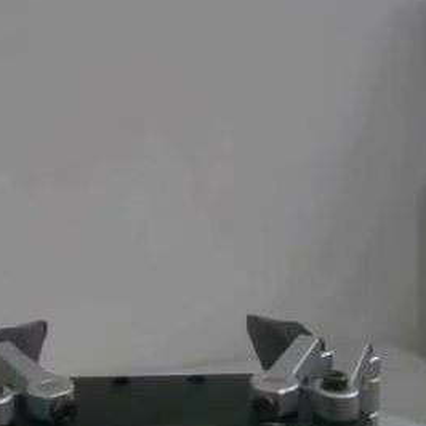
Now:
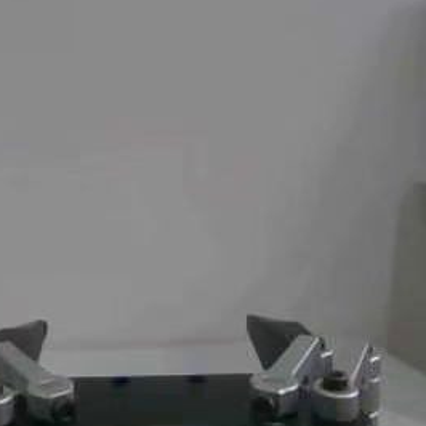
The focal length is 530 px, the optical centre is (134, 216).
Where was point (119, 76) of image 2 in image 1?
[124, 98]
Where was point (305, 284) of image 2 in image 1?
[330, 292]
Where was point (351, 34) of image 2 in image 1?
[355, 35]
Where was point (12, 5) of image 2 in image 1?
[12, 38]
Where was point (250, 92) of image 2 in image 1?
[258, 102]
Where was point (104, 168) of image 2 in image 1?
[118, 192]
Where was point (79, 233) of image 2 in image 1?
[97, 259]
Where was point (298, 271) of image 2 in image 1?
[322, 279]
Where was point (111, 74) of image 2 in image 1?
[116, 97]
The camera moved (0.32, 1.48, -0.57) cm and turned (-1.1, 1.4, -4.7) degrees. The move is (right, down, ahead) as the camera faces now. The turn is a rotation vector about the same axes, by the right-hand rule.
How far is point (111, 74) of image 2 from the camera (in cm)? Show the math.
In image 1: (116, 97)
Lens distortion: small
Corrected for the turn = (116, 97) rotated by (1.1, -1.4, 4.7) degrees = (113, 85)
Parallax in y = 85 − 74 = 11 px
Pixels from centre = 85 − 216 = -131 px
Depth = (focal length × move down − pixels from centre × move ahead) / parallax = (530 × 1.48 − (-131) × (-0.57)) / 11 = (784.4 − 74.67) / 11 = 709.73 / 11 = 64.5 cm
